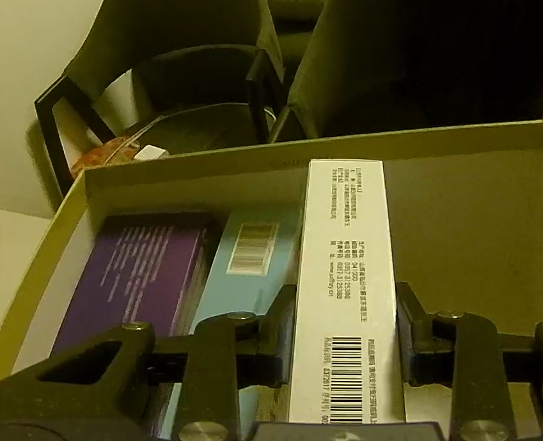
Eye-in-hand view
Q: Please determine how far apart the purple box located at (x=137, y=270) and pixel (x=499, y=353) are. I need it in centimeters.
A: Around 18 centimeters.
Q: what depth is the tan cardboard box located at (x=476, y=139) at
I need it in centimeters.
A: Around 19 centimeters.
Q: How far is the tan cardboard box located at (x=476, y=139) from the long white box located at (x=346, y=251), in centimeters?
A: Around 10 centimeters.
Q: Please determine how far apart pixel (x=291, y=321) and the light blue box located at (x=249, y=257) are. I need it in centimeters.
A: Around 10 centimeters.
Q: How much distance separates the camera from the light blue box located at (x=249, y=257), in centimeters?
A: Around 22 centimeters.
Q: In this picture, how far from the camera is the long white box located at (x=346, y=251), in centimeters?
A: Around 13 centimeters.
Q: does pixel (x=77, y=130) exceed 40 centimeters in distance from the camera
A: Yep.
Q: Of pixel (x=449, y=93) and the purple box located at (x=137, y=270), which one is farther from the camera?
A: Pixel (x=449, y=93).
